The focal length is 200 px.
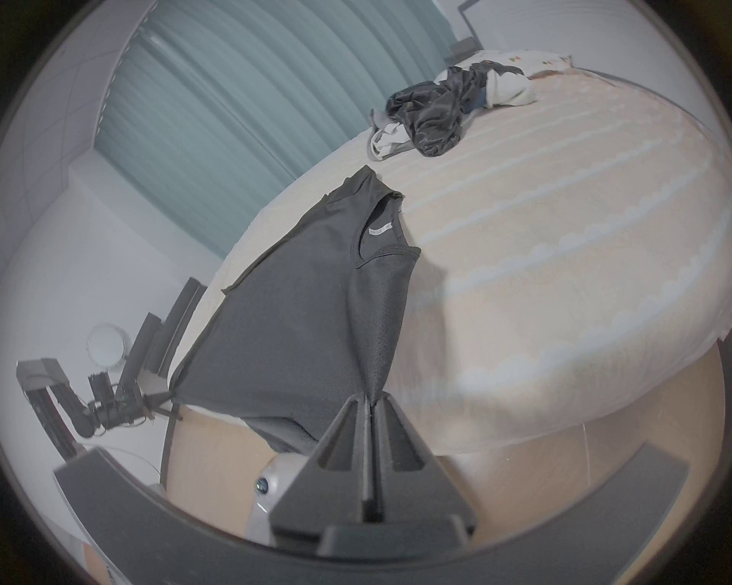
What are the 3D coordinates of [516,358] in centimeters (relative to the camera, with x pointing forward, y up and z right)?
(10.5, -4.2, 9.7)

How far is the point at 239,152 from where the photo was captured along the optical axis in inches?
51.67

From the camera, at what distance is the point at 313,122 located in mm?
1199

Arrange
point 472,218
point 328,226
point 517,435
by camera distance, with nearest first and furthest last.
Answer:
point 517,435 < point 472,218 < point 328,226

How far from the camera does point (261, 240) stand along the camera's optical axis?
2.333 feet

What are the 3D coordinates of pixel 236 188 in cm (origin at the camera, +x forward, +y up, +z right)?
(157.7, 102.1, -127.0)

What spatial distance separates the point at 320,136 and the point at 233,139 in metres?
0.775

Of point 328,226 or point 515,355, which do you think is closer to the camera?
point 515,355

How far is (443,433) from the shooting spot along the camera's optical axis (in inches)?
4.44

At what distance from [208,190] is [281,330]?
88.54 inches

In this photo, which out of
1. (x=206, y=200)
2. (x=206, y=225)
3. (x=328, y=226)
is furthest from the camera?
(x=206, y=225)

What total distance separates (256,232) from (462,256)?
40.40 inches

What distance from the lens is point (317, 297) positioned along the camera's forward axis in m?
0.245

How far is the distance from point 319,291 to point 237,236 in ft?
7.907

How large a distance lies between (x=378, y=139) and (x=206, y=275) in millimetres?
2672

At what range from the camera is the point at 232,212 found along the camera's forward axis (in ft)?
5.855

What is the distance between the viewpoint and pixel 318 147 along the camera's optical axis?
136.4 cm

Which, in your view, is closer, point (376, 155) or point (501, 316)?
point (501, 316)

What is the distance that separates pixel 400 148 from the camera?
403 millimetres

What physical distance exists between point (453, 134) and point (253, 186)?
1934mm

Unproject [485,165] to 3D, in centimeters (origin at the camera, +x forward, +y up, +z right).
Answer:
(22.1, 17.9, 16.8)

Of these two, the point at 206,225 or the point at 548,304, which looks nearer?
the point at 548,304

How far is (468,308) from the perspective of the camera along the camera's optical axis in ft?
0.467
